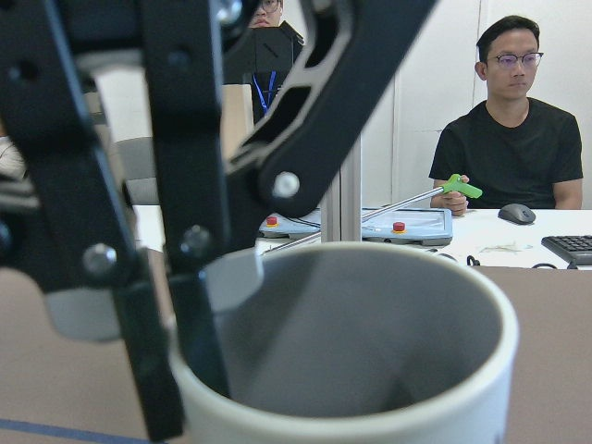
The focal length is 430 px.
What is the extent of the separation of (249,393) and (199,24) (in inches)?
4.39

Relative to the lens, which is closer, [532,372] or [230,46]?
[230,46]

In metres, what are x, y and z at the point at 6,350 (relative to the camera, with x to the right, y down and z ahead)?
(-0.335, 0.149, 0.489)

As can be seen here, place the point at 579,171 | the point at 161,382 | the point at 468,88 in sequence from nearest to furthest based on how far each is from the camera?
the point at 161,382 < the point at 579,171 < the point at 468,88

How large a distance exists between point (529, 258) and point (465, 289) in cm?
91.6

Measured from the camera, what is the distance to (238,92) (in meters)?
1.250

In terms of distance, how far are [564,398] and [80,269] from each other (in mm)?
432

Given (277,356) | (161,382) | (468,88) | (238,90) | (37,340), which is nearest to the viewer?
(161,382)

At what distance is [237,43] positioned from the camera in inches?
3.49

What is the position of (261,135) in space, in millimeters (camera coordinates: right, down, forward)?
(-9, -21, 104)

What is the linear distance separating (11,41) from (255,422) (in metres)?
0.079

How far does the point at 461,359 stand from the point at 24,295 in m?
0.671

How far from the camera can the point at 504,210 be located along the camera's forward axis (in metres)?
1.196

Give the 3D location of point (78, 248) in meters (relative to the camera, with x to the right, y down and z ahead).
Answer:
(-0.042, 0.005, 0.083)

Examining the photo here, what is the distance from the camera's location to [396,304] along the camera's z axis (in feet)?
0.492

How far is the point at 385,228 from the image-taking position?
1.064 meters

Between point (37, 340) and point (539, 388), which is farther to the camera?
point (37, 340)

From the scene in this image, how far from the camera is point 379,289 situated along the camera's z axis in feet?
0.499

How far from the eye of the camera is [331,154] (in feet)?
0.306

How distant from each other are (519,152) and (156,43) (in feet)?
5.191

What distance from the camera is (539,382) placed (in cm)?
40.1

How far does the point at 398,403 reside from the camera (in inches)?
5.97

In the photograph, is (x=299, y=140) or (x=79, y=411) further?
(x=79, y=411)
